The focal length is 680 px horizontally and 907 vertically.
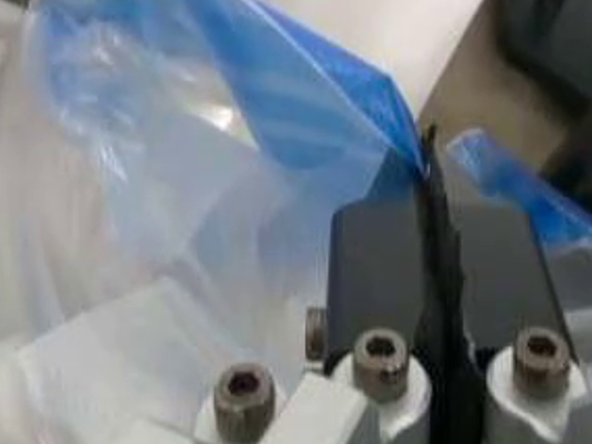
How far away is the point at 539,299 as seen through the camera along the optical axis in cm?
9.9

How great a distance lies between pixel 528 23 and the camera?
1.111 meters

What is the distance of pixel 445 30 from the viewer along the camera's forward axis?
70.1 centimetres

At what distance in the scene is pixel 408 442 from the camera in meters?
0.085

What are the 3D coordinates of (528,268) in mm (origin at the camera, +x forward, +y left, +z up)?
(104, -37, -6)

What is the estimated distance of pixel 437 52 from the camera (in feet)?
2.377

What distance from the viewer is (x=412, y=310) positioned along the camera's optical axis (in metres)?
0.098

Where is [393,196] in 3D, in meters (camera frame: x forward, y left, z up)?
(0.128, -0.019, 0.004)

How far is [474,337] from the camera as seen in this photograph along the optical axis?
0.093 meters

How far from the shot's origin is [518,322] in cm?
9.5

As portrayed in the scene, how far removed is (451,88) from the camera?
106.7cm
